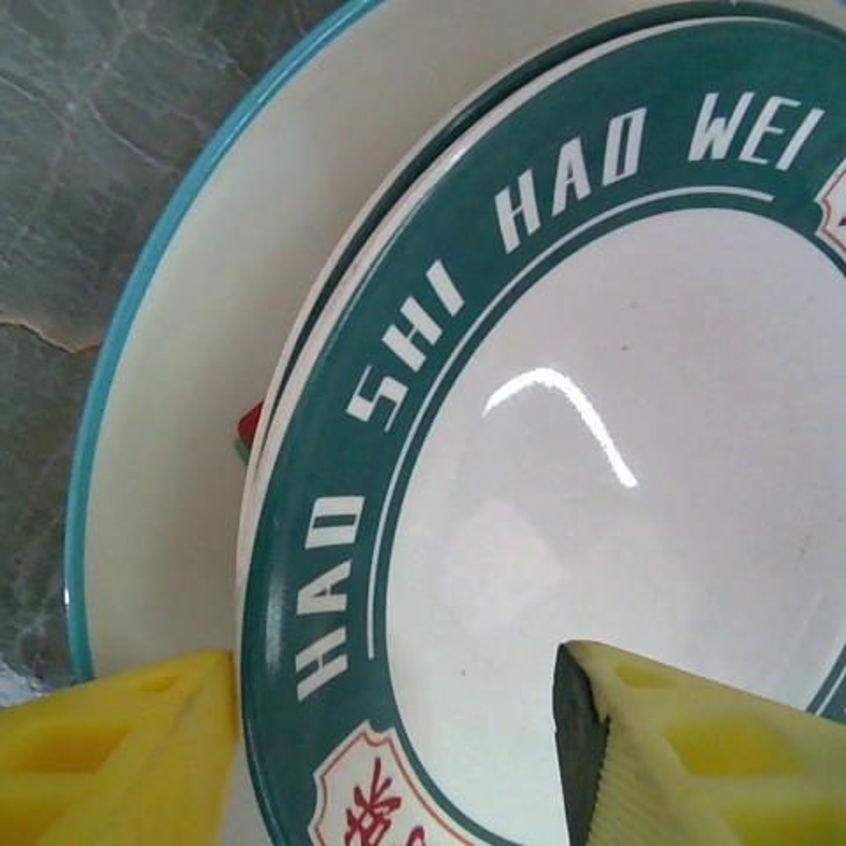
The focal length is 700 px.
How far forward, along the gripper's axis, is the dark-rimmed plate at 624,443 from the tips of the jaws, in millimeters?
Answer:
The dark-rimmed plate at 624,443: 52 millimeters.
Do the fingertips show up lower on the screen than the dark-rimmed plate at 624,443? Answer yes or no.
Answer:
Yes.
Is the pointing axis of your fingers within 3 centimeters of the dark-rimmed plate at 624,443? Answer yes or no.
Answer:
No
